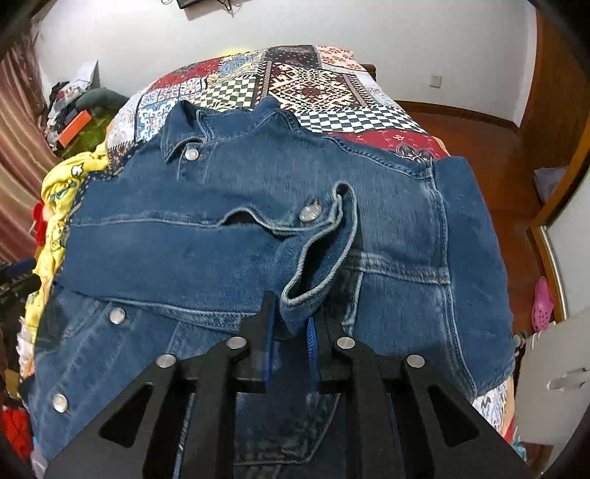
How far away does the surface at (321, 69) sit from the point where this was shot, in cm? 44.5 cm
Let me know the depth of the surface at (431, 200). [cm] 16.9 cm
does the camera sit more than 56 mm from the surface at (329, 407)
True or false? True
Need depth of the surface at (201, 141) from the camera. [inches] 10.5 in
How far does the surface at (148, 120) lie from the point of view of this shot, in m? 0.477 m
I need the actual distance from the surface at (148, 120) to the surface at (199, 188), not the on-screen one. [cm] 47.1 cm
